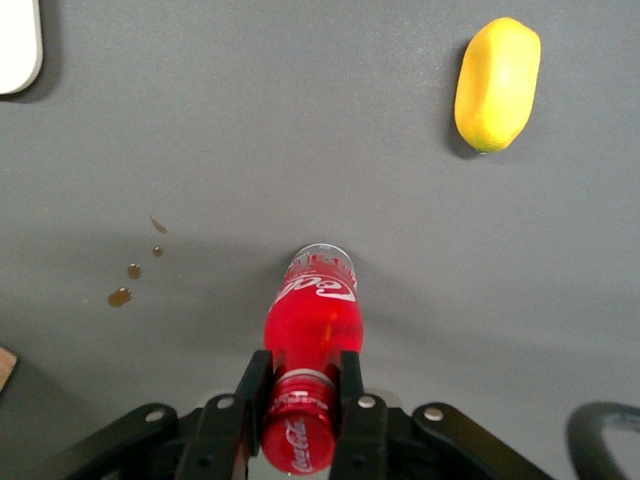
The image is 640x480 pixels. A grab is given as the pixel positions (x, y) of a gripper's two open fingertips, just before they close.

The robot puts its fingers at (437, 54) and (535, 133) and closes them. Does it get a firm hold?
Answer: Yes

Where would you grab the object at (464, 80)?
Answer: [[429, 87], [549, 95]]

